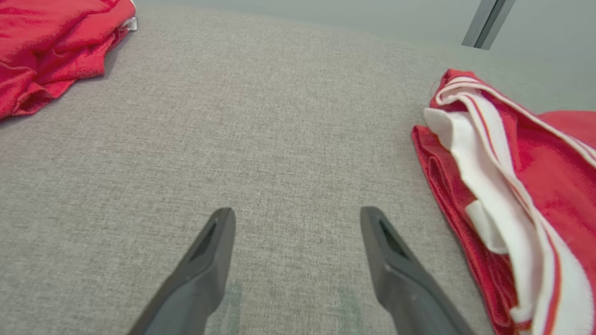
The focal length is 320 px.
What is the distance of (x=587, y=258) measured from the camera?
4.87 inches

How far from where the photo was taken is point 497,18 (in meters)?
0.637

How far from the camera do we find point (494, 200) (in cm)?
14.0

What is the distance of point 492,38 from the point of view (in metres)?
0.662

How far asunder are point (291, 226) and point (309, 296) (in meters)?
0.035

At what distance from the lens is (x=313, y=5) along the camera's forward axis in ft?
2.096

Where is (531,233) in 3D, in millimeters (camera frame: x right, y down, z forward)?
(101, 28, 129)

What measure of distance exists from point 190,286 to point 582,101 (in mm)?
373

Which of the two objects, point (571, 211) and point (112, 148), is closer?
point (571, 211)

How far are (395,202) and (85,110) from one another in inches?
7.72

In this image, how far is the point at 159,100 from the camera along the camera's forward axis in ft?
0.697

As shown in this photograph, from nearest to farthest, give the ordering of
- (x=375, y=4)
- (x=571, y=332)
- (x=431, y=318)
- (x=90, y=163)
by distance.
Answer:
(x=431, y=318) < (x=571, y=332) < (x=90, y=163) < (x=375, y=4)

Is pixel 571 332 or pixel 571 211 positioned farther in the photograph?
pixel 571 211

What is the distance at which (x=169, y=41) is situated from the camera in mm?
287

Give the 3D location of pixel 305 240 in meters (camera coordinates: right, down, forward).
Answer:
(0.004, 0.034, 0.145)

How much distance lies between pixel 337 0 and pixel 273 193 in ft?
1.912

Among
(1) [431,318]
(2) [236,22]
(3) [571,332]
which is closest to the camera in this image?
(1) [431,318]

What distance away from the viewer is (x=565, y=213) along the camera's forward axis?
0.465 ft

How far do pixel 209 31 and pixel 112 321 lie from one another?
0.900ft

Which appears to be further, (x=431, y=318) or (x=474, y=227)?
(x=474, y=227)

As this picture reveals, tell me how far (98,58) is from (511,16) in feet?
2.411

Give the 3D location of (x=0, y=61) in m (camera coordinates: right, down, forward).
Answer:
(-0.173, -0.062, 0.183)

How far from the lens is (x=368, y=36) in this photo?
34.7cm
